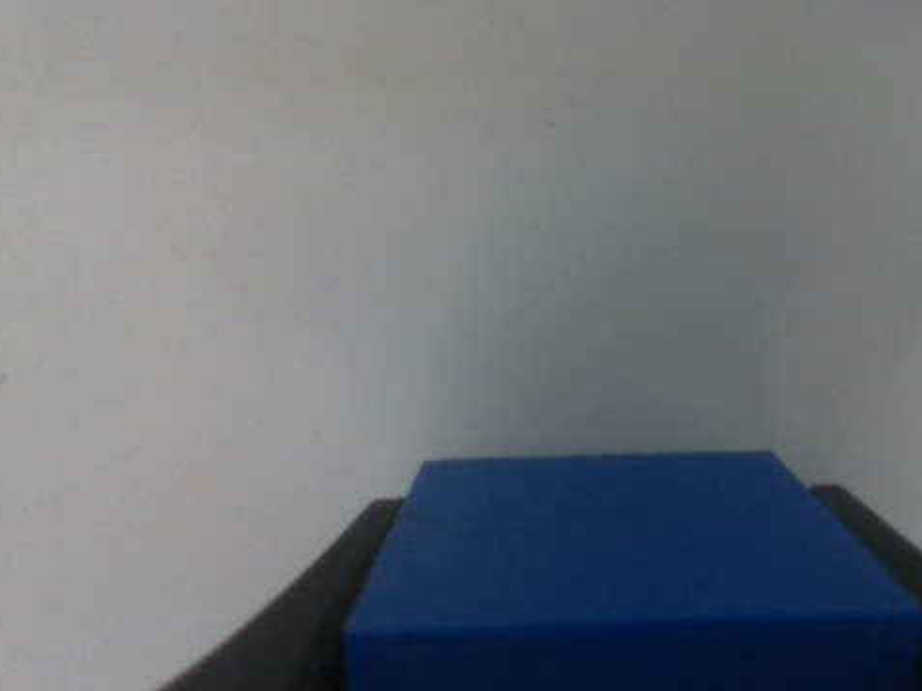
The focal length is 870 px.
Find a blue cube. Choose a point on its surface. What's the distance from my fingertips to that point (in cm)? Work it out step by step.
Where the fingertips would meet: pixel (614, 572), depth ~ 11.9 cm
Blue cube: pixel (582, 572), depth ~ 9.9 cm
Forward = object depth - fingertip depth = 9.9 - 11.9 = -2.0 cm
Right of the fingertips ~ -0.4 cm
Down from the fingertips ~ -0.5 cm
Total distance = sqrt(forward**2 + right**2 + down**2) = sqrt((-2.0)**2 + (-0.4)**2 + (-0.5)**2) = 2.1 cm
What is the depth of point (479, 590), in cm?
9.5
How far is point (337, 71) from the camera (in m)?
0.14
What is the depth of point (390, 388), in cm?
14.7
